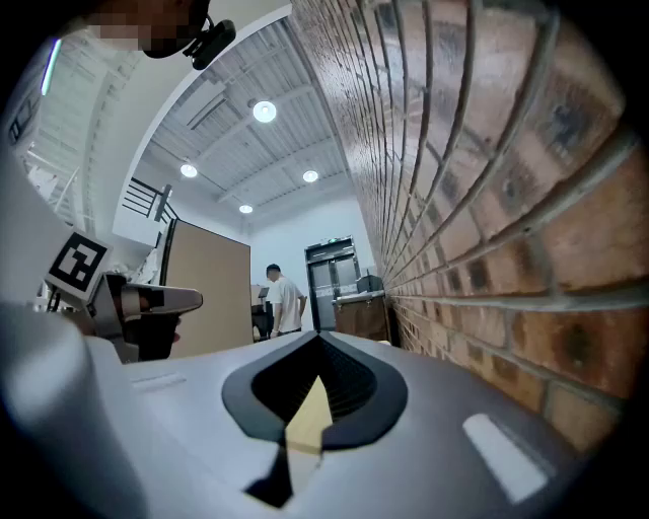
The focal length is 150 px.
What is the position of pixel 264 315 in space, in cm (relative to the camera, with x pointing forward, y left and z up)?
(229.7, 94.0, -97.1)

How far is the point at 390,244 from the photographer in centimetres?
83.2

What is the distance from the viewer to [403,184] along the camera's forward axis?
351 mm

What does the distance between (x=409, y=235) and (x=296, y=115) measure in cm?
494.2

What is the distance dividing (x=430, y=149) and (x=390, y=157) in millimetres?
226

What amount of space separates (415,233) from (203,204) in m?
6.537

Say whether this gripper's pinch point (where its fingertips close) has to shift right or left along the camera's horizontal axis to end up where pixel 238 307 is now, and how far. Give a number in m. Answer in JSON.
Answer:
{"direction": "left", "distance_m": 0.832}

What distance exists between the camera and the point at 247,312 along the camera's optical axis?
4.804 ft

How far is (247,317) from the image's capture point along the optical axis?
1445 mm

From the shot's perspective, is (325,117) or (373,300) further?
(325,117)

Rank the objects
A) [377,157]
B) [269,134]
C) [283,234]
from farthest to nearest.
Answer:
[283,234], [269,134], [377,157]

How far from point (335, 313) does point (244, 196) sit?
6.478m

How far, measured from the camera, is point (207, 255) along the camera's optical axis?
120.4 cm

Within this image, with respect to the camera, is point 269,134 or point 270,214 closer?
point 269,134

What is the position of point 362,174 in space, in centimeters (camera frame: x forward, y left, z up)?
(120.5, -35.0, 70.3)

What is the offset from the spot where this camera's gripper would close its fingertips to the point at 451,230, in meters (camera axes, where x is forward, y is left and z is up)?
(0.085, -0.206, 0.092)

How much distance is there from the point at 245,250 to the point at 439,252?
5.851ft

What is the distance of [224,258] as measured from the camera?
137.3 centimetres

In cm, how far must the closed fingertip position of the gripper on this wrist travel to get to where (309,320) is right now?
521.6

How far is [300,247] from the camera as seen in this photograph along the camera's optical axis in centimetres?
562.3

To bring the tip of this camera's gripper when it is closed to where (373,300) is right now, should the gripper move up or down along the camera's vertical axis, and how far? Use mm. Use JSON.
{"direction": "down", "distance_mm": 257}

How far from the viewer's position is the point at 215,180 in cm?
459.2

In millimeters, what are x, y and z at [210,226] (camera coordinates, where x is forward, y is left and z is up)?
(4804, 4079, 1081)

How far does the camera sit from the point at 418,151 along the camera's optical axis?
8.24 inches

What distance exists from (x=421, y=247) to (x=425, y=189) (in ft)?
0.540

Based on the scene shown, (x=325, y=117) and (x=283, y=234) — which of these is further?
(x=283, y=234)

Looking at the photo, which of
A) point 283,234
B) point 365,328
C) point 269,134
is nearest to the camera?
point 365,328
